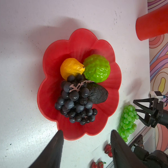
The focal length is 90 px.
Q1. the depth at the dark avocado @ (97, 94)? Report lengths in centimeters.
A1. roughly 24.5 centimeters

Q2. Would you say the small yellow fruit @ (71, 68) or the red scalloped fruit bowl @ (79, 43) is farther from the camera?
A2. the red scalloped fruit bowl

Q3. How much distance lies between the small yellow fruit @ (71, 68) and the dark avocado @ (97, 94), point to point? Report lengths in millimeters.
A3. roughly 93 millimeters

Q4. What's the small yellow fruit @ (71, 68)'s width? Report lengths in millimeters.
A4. roughly 51 millimeters

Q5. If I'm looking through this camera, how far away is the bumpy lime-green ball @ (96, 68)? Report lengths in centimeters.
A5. roughly 23.2 centimeters

